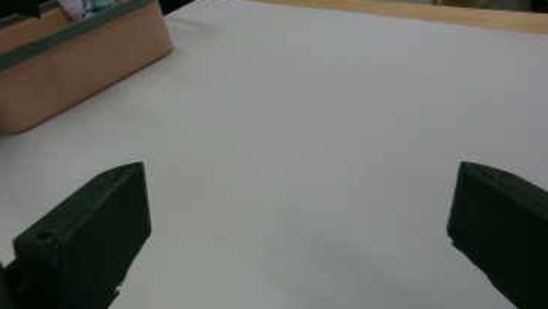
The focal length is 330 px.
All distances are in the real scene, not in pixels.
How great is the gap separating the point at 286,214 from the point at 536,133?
0.181 m

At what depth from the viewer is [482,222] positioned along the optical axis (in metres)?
0.079

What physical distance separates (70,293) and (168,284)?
0.151 m

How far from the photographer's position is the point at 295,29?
44.6 cm

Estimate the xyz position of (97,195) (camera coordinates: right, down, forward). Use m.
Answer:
(-0.038, 0.009, 0.069)

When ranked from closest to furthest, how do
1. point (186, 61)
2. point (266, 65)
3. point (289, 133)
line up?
point (289, 133) < point (266, 65) < point (186, 61)

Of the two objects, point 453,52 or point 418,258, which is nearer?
point 418,258

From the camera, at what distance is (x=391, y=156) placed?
0.238m

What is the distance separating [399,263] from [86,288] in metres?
0.159

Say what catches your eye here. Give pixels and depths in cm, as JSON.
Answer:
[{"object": "cloth", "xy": [85, 0], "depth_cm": 42.6}]

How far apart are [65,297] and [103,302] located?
0.012 m

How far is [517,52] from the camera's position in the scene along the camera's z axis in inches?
11.83

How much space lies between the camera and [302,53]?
0.388m

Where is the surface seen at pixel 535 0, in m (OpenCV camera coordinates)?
(1.230, -0.726, 1.552)

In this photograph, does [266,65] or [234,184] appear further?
[266,65]

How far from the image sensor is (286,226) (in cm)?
21.1

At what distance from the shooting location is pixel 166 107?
360 millimetres

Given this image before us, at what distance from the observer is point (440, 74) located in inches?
11.80
